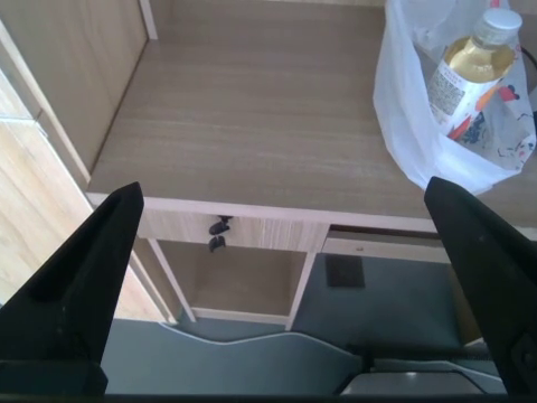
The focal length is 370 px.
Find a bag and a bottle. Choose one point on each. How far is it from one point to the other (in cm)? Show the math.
Bag: pixel (476, 161), depth ~ 38.9 cm
Bottle: pixel (478, 59), depth ~ 39.8 cm
Difference in the image plane ~ 11.2 cm
Depth difference = 39.8 - 38.9 = 0.9 cm
Total distance = sqrt(difference in the image plane**2 + depth difference**2) = sqrt(11.2**2 + 0.9**2) = 11.2 cm
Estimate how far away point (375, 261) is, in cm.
120.4
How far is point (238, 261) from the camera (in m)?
1.071
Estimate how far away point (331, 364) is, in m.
1.040
